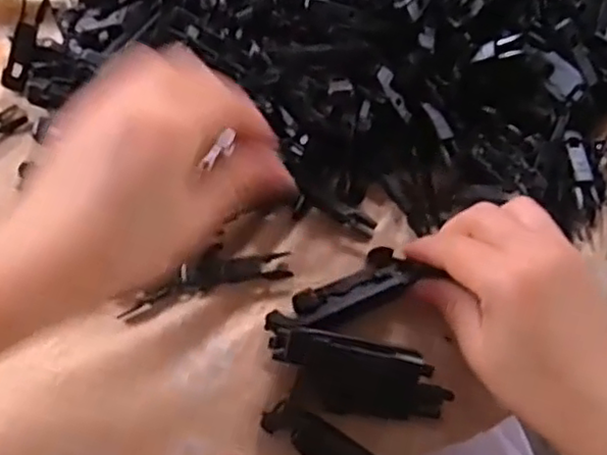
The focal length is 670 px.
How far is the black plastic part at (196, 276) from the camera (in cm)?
34.5
